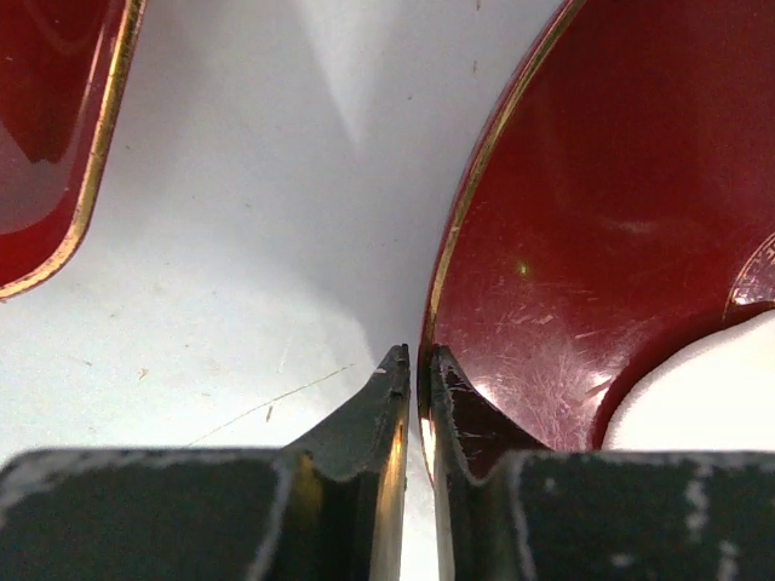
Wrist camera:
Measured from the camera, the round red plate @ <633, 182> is 148 mm away.
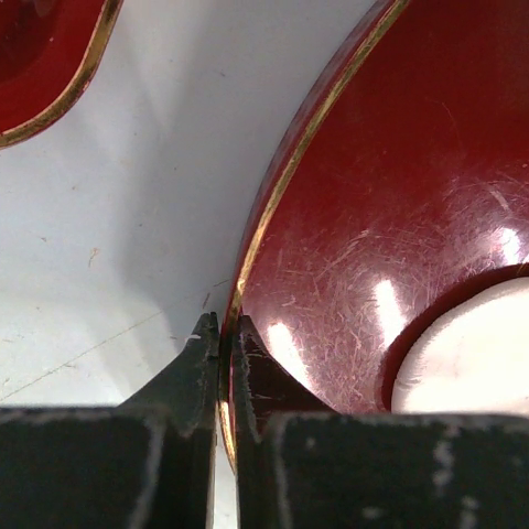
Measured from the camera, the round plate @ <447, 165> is 140 mm away.
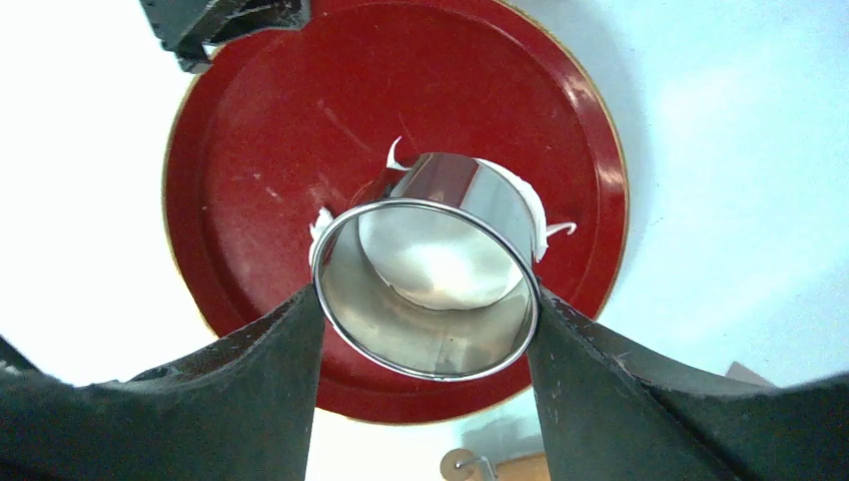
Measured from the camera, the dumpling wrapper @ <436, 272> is 153 mm away.
